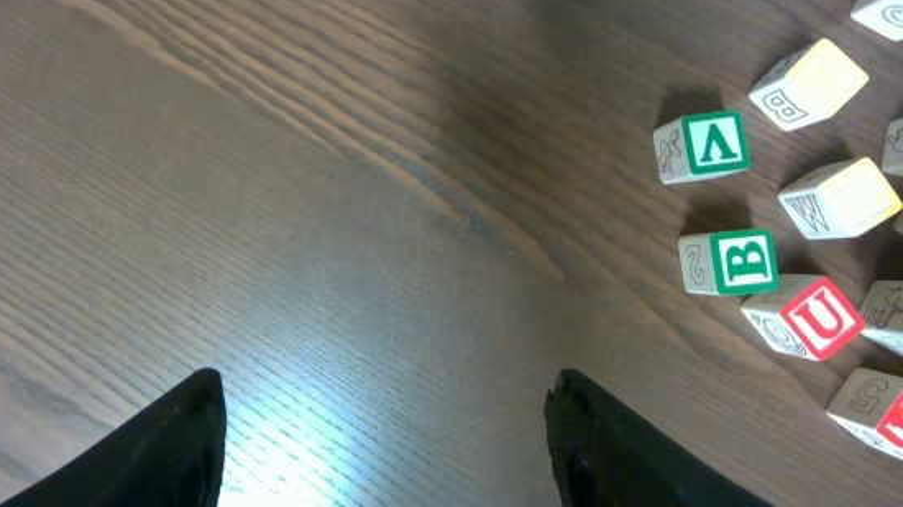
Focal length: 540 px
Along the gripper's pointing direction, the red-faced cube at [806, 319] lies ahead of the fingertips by 13.3 centimetres.
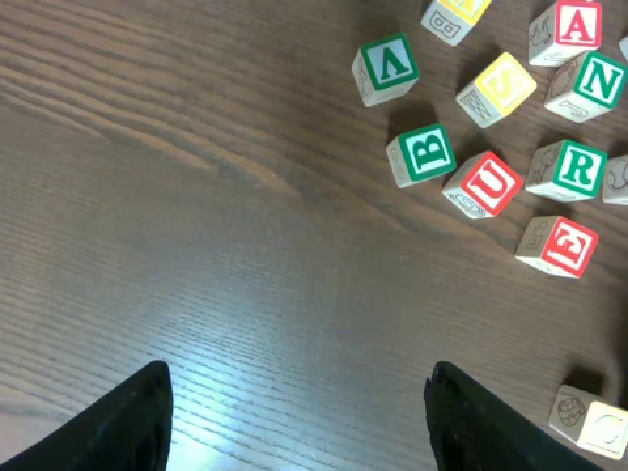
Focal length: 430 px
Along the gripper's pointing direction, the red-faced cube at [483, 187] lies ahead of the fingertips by 17.5 centimetres.
